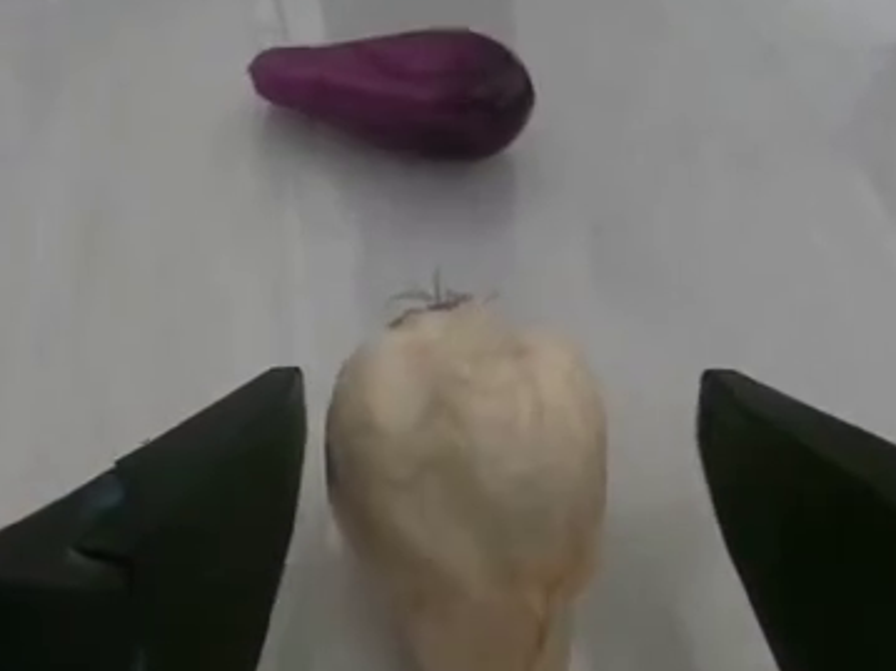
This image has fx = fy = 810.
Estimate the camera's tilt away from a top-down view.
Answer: 33°
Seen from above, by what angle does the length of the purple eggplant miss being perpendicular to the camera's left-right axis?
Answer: 90°
